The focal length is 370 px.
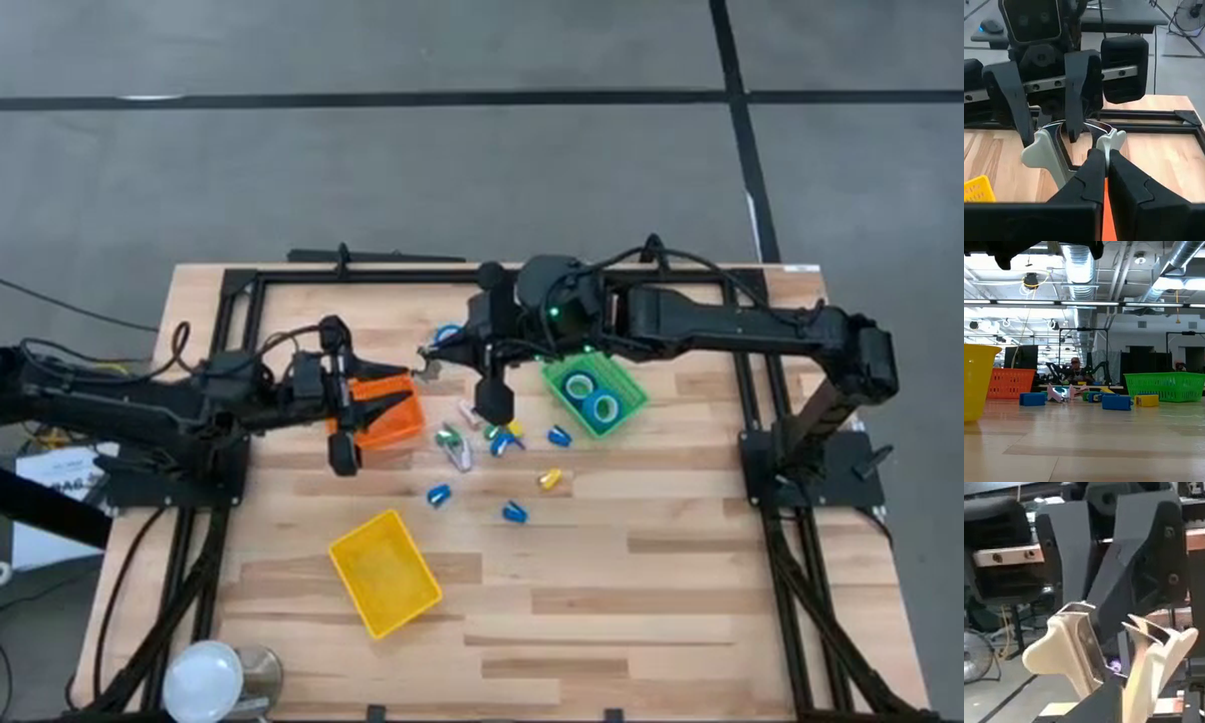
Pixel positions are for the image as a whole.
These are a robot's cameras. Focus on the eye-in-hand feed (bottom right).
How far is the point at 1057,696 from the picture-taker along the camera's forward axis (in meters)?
3.208

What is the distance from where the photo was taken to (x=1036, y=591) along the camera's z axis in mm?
227

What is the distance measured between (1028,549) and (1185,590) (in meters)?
0.090

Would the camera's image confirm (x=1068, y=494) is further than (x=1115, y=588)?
Yes

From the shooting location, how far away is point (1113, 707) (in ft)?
0.271

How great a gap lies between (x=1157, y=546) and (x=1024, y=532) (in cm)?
8.4

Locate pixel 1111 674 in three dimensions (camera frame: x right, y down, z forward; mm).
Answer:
(9, 24, 123)

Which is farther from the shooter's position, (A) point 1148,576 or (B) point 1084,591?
(A) point 1148,576

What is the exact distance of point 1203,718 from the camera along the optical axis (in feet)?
2.122

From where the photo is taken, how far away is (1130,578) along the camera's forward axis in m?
0.155

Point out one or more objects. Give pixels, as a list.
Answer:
- remover (1106, 660)

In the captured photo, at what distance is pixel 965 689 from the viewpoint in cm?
380.4

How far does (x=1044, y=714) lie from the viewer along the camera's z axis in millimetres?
856

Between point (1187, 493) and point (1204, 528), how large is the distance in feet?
0.477

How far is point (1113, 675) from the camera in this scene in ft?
0.402

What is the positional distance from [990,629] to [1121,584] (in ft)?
18.485

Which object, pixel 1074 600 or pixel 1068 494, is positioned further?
pixel 1068 494

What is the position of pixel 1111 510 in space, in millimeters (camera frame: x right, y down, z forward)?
(14, -47, 195)
